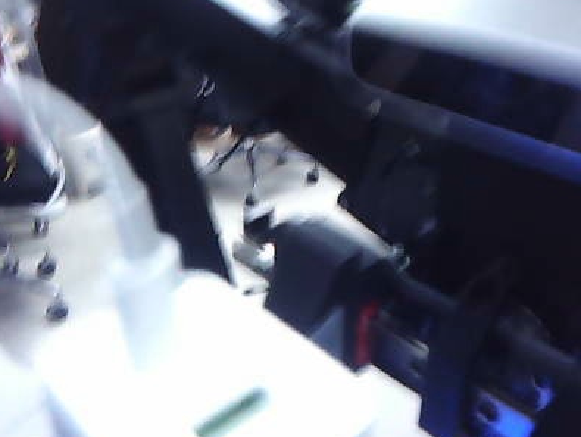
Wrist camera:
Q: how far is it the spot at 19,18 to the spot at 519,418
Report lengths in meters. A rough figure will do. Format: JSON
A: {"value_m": 3.3}
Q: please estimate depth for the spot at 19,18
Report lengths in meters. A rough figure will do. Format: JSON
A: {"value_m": 3.0}
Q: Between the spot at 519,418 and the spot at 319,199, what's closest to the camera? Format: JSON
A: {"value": "spot at 519,418"}
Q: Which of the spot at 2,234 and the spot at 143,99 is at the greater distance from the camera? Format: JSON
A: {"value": "spot at 2,234"}
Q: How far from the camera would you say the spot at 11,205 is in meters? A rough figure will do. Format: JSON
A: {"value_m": 2.1}
